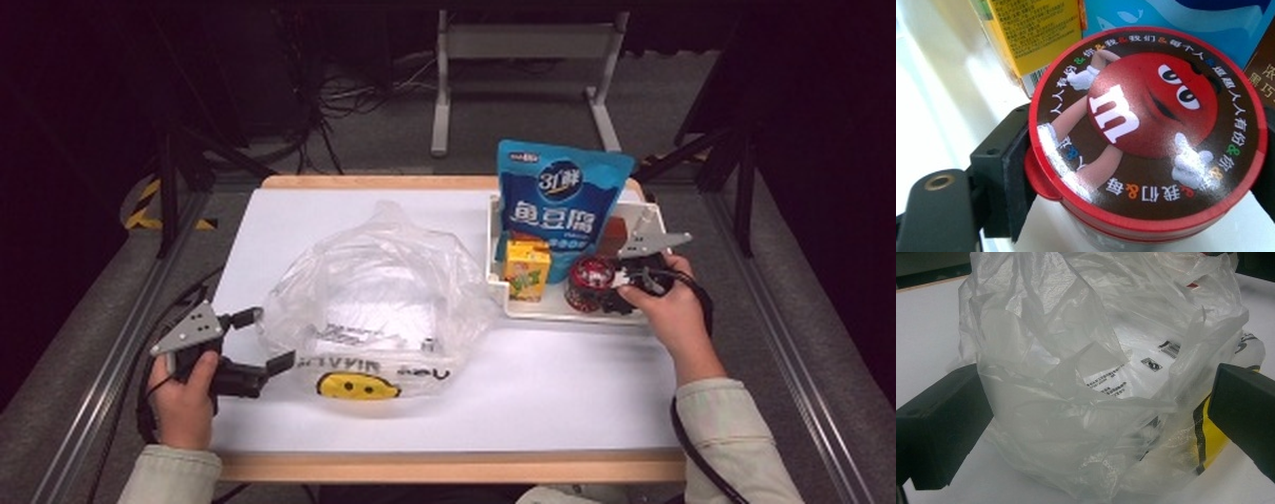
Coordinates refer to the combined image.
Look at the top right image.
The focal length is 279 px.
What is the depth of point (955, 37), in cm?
17.1
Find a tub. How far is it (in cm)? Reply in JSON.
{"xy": [1146, 124], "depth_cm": 6.5}
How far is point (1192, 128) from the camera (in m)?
0.065
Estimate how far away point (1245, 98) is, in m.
0.072
